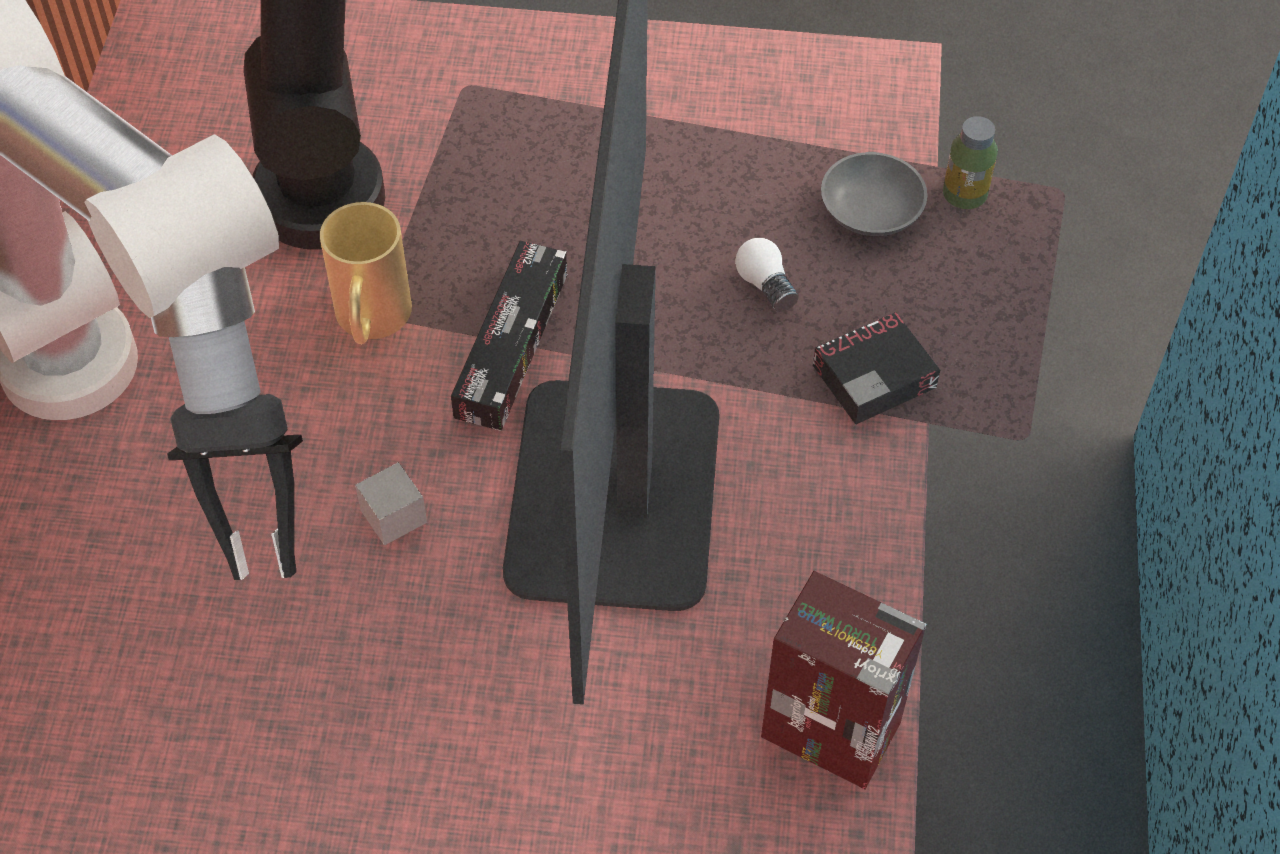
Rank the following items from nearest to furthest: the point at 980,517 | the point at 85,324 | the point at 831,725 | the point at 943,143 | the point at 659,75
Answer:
1. the point at 831,725
2. the point at 85,324
3. the point at 659,75
4. the point at 980,517
5. the point at 943,143

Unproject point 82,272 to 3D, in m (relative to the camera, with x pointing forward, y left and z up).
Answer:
(1.637, 0.463, 0.128)

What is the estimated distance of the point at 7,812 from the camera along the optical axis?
4.993 ft

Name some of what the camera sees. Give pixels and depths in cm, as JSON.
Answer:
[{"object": "bowl", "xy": [874, 193], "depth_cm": 187.5}, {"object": "bulb", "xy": [766, 272], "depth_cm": 178.2}]

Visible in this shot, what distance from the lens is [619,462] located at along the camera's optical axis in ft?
5.23

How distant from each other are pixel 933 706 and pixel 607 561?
0.81 m

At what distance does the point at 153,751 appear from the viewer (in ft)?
5.09

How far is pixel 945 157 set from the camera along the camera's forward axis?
9.201ft

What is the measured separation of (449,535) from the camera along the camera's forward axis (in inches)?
65.51

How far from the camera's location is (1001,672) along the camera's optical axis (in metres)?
2.35

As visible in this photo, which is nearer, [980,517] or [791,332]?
[791,332]

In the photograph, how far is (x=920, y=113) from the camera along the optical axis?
1939 millimetres

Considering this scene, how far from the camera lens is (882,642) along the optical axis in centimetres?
142.1

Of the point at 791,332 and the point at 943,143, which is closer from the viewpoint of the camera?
the point at 791,332

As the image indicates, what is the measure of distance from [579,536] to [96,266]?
1.980 feet

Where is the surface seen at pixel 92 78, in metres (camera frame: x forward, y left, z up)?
(1.960, 0.545, 0.347)

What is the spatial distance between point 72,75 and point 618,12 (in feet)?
2.54

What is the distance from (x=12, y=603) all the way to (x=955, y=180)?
3.028 feet
